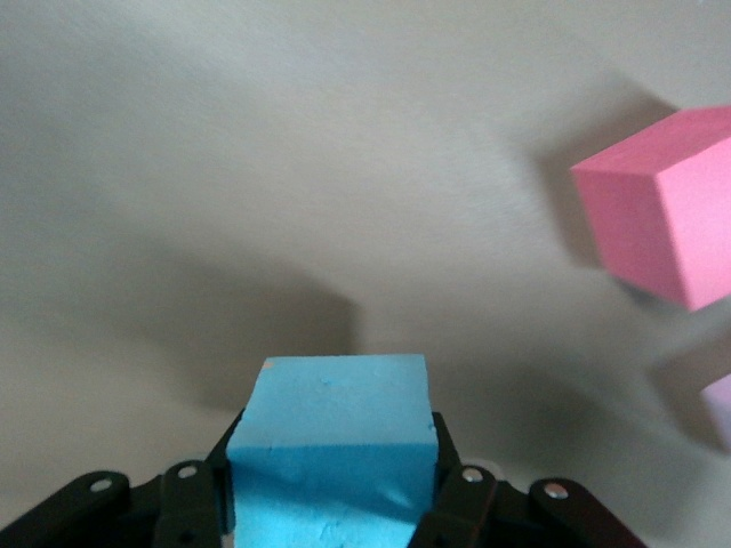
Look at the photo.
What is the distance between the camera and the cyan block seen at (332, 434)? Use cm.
12.5 cm
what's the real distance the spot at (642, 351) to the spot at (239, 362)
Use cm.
21.7 cm
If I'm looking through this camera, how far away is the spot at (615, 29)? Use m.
0.196 m
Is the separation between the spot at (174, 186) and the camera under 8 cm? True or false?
false
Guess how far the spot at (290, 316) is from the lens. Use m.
0.219 m
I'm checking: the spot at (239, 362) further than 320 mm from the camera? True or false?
false
